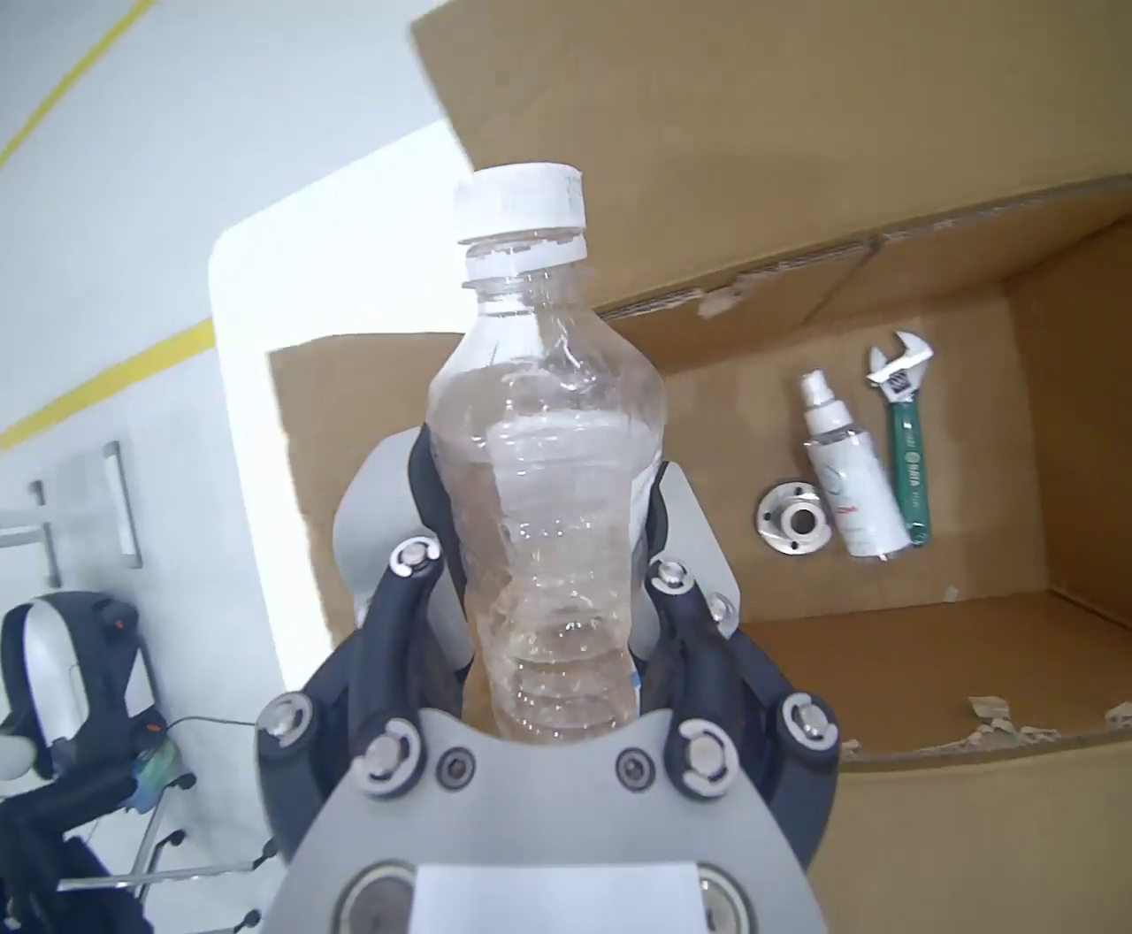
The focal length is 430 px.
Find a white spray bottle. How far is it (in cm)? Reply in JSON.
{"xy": [850, 478], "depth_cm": 28.5}
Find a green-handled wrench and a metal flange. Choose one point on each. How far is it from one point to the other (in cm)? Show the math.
Green-handled wrench: pixel (905, 441), depth ≈ 29.0 cm
Metal flange: pixel (792, 526), depth ≈ 31.2 cm
Difference in the image plane ≈ 9.4 cm
Depth difference = 31.2 - 29.0 = 2.2 cm
Straight-line distance = √(difference in the image plane² + depth difference²) = √(9.4² + 2.2²) = 9.7 cm
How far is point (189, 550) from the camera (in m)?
1.40
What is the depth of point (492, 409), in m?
0.09
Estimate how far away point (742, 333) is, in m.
0.29
